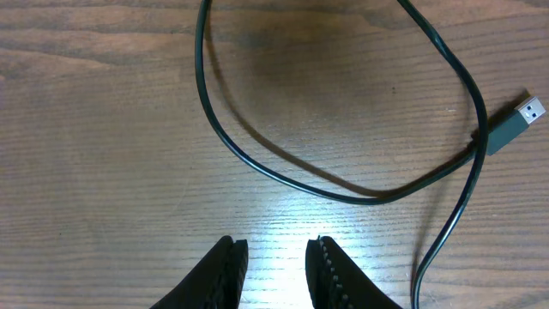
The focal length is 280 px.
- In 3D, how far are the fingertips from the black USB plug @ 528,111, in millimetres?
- Approximately 178 millimetres
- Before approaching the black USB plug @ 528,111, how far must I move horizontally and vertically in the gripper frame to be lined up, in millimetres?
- Right 152 millimetres and up 23 millimetres
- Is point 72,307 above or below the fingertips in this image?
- Below
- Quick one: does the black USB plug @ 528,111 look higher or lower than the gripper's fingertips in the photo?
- Higher
